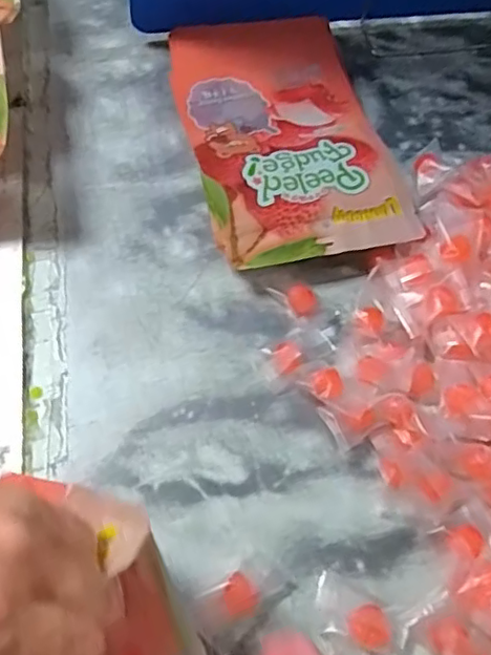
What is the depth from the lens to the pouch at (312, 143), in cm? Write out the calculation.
Edge pixels: (256, 21), (325, 256)
Real size across the view ≈ 21.0 cm
Apparent size = √((325 − 256)² + (256 − 21)²) = 245 px
Focal length ≈ 620 px
Distance from the camera = focal length × real size / apparent size = 620 × 21.0 / 245 = 53.1 cm
